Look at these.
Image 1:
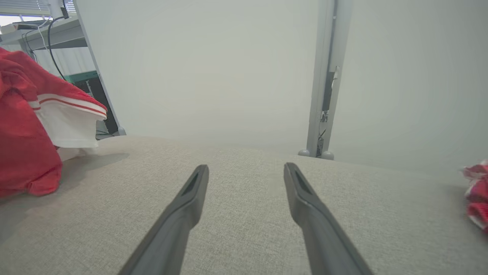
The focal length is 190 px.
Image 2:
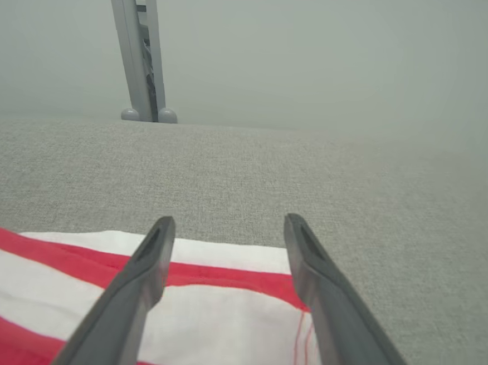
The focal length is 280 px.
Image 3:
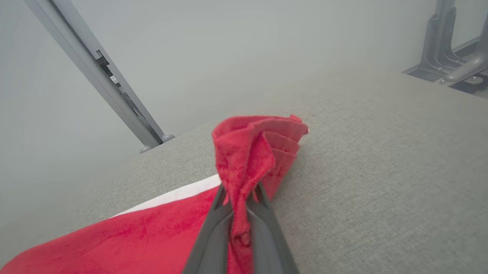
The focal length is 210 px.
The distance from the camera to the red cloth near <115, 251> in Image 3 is 5.6 inches.
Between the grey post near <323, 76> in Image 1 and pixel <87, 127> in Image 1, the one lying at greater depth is the grey post near <323, 76> in Image 1.
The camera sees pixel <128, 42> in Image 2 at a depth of 19.2 inches.
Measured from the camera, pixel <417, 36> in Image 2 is 19.4 inches away.
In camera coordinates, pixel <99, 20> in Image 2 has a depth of 18.2 inches.
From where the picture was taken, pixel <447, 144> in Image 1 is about 18.5 inches away.
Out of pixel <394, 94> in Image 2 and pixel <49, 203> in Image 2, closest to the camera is pixel <49, 203> in Image 2.
